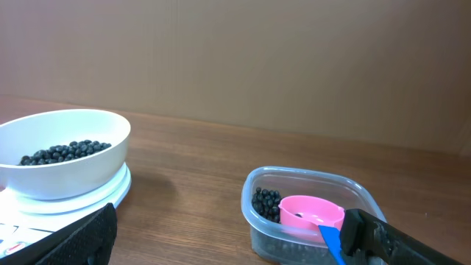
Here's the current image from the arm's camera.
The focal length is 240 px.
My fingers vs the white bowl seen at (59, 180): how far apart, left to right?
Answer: 19.2cm left
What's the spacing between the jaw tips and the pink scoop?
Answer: about 24.9cm
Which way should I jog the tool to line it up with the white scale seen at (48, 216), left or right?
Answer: left
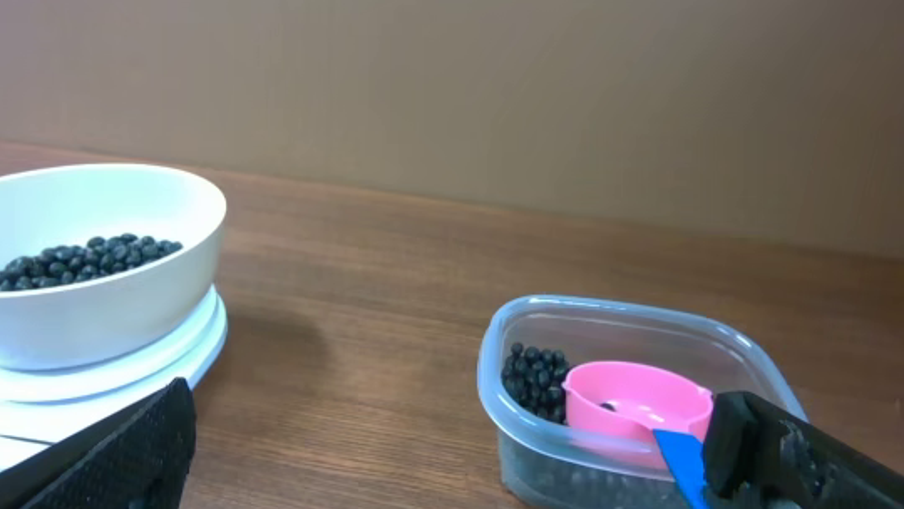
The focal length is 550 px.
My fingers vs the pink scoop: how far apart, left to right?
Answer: 10.9cm right
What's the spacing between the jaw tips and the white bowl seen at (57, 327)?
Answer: about 25.5cm
